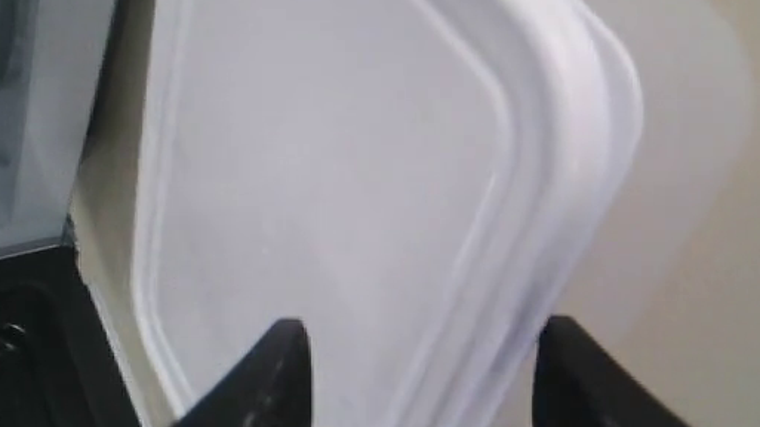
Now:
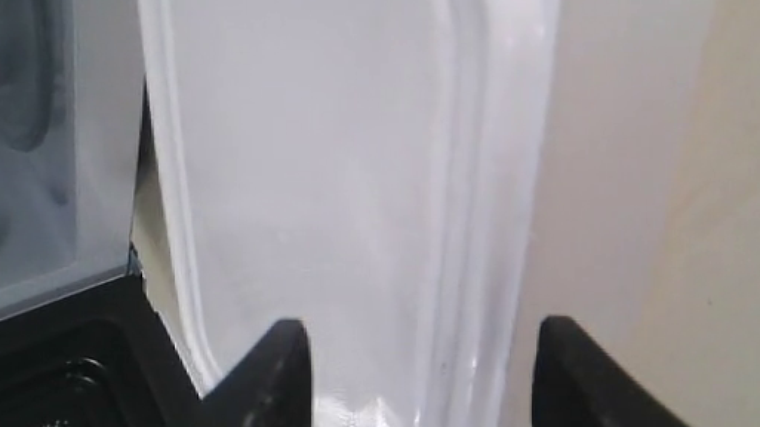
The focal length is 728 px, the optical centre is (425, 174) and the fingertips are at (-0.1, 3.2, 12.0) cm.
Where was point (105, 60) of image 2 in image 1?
[69, 26]
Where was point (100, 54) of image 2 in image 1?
[64, 19]
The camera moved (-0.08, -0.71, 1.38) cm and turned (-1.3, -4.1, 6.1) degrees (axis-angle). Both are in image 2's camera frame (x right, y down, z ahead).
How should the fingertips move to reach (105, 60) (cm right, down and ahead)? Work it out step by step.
In image 1: (69, 26)
Lens distortion: small, but the point shifts too little to triangulate reliably
Depth ≈ 30.9 cm
Right of the camera ≈ -13.4 cm
Down from the camera ≈ -4.8 cm
From the fingertips = (right, down, depth) - fingertips = (-13.4, -4.8, 30.9) - (-0.1, 3.2, 12.0) = (-13.3, -8.0, 18.9) cm
If I closed now, would that point be between the fingertips? no
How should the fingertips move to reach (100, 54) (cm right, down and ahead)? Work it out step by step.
In image 1: (64, 19)
Lens distortion: small, but the point shifts too little to triangulate reliably
Depth ≈ 30.4 cm
Right of the camera = (x - centre x) · depth / focal length = (100 - 425) · 30.4 / 728 = -13.6 cm
Down from the camera = (y - centre y) · depth / focal length = (54 - 174) · 30.4 / 728 = -5.0 cm
From the fingertips = (right, down, depth) - fingertips = (-13.6, -5.0, 30.4) - (-0.1, 3.2, 12.0) = (-13.5, -8.2, 18.4) cm
If I closed now, would that point be between the fingertips? no
